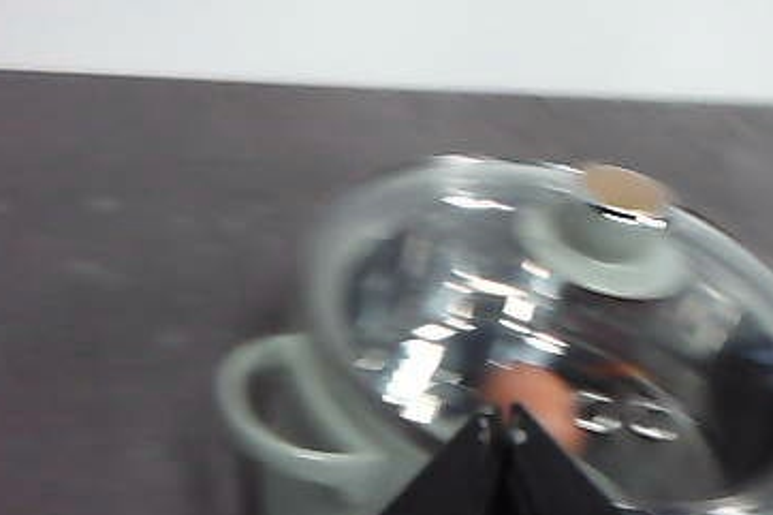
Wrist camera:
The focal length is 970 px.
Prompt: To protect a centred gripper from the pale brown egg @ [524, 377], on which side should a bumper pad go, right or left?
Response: Right.

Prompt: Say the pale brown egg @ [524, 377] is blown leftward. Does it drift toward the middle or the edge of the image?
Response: The middle.

